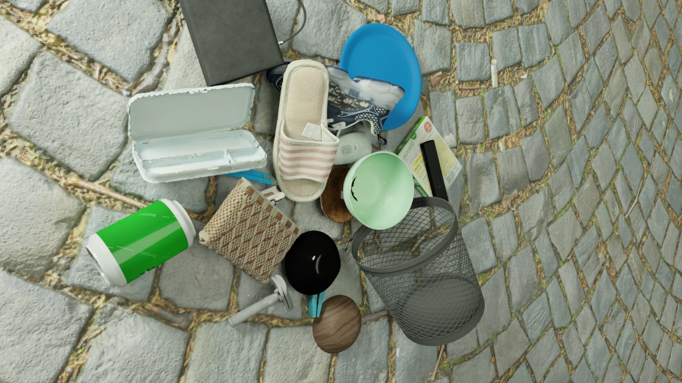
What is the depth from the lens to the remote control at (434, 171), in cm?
111.2
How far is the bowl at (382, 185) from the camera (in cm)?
96.3
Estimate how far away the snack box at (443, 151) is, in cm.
113.2
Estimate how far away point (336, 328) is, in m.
0.97
